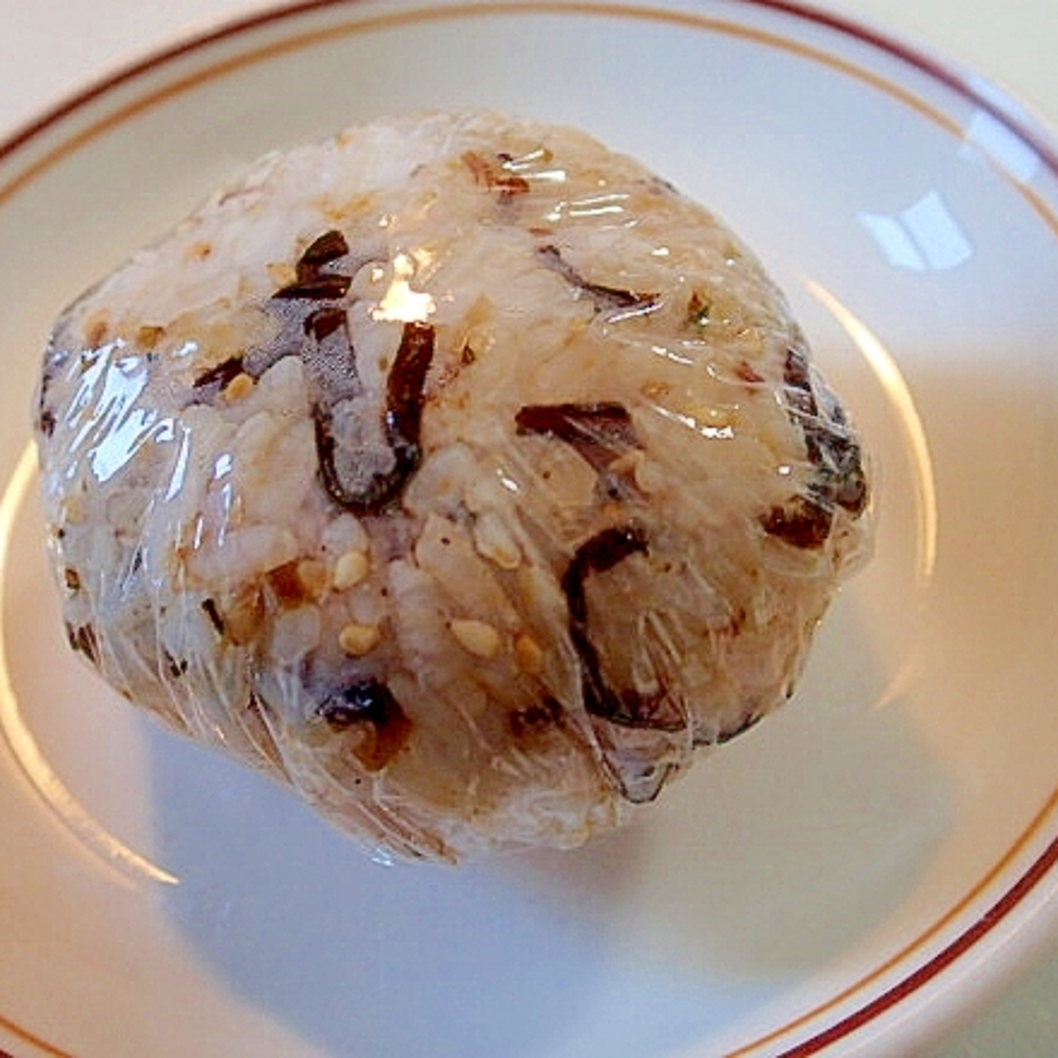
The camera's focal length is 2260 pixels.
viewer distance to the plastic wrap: 0.207 m
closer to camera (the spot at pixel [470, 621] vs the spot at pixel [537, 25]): the spot at pixel [470, 621]
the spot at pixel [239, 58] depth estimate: 0.284 m
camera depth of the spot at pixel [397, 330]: 0.214 m
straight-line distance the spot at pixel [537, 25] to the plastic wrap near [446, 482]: 0.094 m
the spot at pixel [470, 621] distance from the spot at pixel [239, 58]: 0.107 m
